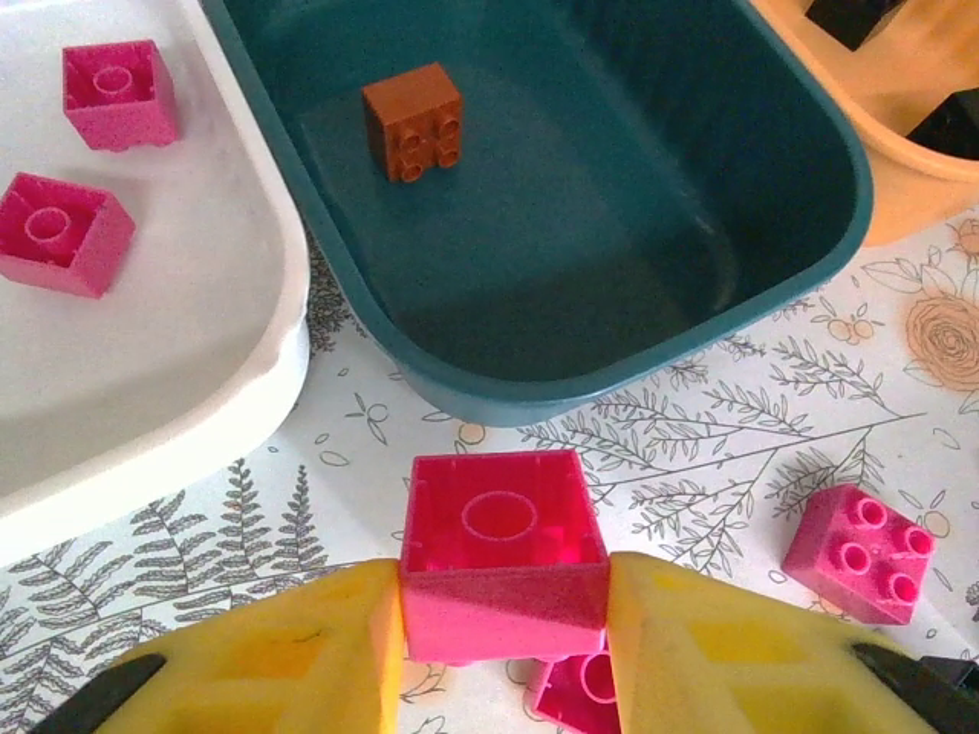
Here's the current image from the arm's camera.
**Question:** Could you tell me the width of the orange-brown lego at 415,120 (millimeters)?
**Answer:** 32 millimeters

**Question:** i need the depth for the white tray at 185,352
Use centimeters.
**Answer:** 20.1 centimeters

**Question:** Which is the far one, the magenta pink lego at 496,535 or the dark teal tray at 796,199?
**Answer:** The dark teal tray

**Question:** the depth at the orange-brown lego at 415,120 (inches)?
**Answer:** 8.3 inches

